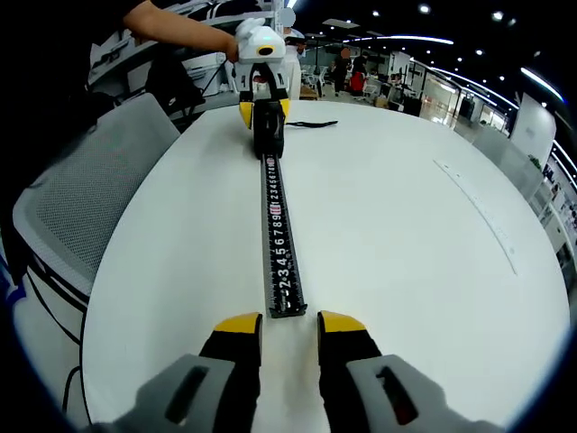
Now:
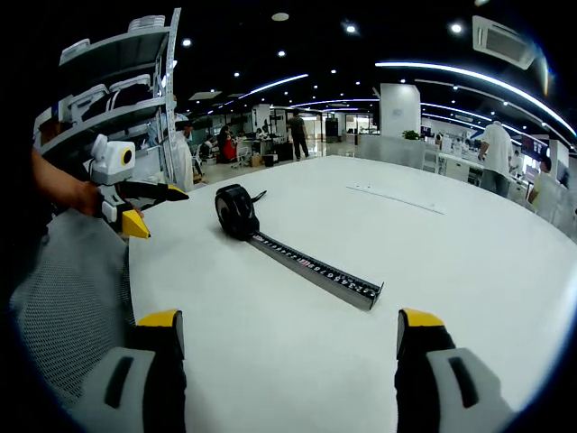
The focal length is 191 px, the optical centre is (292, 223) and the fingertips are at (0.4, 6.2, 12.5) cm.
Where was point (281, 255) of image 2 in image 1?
[266, 189]
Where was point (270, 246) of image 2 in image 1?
[269, 175]
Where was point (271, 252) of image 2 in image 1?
[264, 181]
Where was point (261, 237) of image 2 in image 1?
[273, 162]
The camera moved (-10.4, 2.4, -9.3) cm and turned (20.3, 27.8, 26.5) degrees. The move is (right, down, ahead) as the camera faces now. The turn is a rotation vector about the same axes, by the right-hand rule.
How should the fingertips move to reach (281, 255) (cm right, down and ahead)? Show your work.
Same point in image 1: (266, 189)
Lens distortion: small
Corrected for the turn = (266, 189) rotated by (-20.3, -27.8, -26.5) degrees = (158, 301)
Parallax in x = 158 − 281 = -123 px
Pixels from centre = 158 − 292 = -134 px
Depth = (focal length × move right − pixels from centre × move ahead) ÷ parallax = (191 × (-10.4) − (-134) × (-9.3)) ÷ (-123) = (-1986.4 − 1246.2) ÷ (-123) = -3232.6 ÷ (-123) = 26.3 cm
Right of the camera = (x − centre x) × depth ÷ focal length = (281 − 292) × 26.3 ÷ 191 = -1.5 cm
Down from the camera = (y − centre y) × depth ÷ focal length = (255 − 223) × 26.3 ÷ 191 = 4.4 cm
From the fingertips = (right, down, depth) − fingertips = (-1.5, 4.4, 26.3) − (0.4, 6.2, 12.5) = (-1.9, -1.8, 13.8) cm
Between the fingers? no
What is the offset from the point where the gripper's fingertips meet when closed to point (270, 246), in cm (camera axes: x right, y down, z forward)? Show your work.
Same point in image 1: (269, 175)
Lens distortion: small
Corrected for the turn = (269, 175) rotated by (-20.3, -27.8, -26.5) degrees = (156, 283)
Parallax in x = 156 − 270 = -114 px
Pixels from centre = 156 − 292 = -136 px
Depth = (focal length × move right − pixels from centre × move ahead) ÷ parallax = (191 × (-10.4) − (-136) × (-9.3)) ÷ (-114) = (-1986.4 − 1264.8) ÷ (-114) = -3251.2 ÷ (-114) = 28.5 cm
Right of the camera = (x − centre x) × depth ÷ focal length = (270 − 292) × 28.5 ÷ 191 = -3.3 cm
Down from the camera = (y − centre y) × depth ÷ focal length = (246 − 223) × 28.5 ÷ 191 = 3.4 cm
From the fingertips = (right, down, depth) − fingertips = (-3.3, 3.4, 28.5) − (0.4, 6.2, 12.5) = (-3.7, -2.8, 16.0) cm
Between the fingers? no
